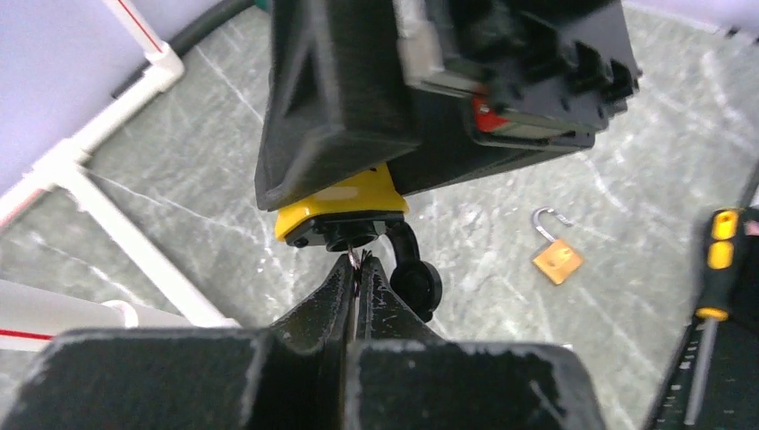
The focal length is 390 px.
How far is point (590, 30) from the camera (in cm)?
8.0
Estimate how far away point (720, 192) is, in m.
0.376
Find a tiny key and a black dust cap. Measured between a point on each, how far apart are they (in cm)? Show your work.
Tiny key: at (355, 260), depth ≈ 13.3 cm
Black dust cap: at (414, 282), depth ≈ 14.5 cm
Offset across the image ≈ 2.4 cm
Depth offset = 14.5 - 13.3 = 1.2 cm
Distance = sqrt(offset across the image^2 + depth offset^2) = sqrt(2.4^2 + 1.2^2) = 2.7 cm
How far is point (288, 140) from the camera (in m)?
0.112
